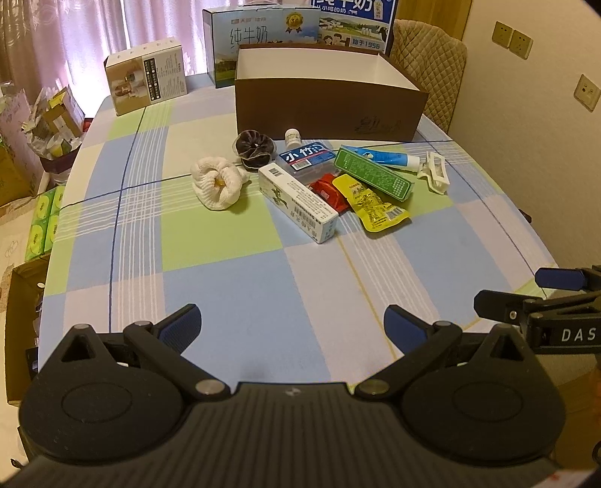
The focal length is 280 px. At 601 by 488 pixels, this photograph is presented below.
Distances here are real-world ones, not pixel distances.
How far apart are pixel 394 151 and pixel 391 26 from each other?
1.409 feet

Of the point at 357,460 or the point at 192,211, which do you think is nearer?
the point at 357,460

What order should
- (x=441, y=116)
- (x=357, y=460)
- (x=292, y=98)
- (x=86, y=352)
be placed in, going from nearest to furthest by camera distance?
(x=357, y=460) → (x=86, y=352) → (x=292, y=98) → (x=441, y=116)

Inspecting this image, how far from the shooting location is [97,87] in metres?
1.190

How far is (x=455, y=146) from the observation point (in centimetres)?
54.6

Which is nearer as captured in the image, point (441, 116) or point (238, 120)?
point (238, 120)

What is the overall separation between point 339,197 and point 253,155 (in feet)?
0.492

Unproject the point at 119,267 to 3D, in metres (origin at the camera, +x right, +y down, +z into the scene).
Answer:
(-0.229, 0.037, 0.316)

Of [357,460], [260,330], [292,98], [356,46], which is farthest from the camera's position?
[356,46]

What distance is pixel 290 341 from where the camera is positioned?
0.910ft

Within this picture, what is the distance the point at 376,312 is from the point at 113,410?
11.52 inches

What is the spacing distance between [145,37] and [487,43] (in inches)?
65.49

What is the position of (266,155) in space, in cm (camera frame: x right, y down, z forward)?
(-4.4, -13.3, 43.3)

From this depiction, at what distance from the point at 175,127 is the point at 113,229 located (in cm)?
27.7

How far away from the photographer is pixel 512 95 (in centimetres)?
68.2

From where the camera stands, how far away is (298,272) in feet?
1.084

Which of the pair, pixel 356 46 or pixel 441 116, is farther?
pixel 441 116

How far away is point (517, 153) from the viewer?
76.1 centimetres

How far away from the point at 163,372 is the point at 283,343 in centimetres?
22.5

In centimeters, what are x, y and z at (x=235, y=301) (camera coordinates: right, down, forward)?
(-6.5, 6.9, 30.3)

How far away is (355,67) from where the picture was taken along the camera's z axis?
61.5 centimetres

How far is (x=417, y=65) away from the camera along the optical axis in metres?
0.797

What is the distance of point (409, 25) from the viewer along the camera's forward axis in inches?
26.78
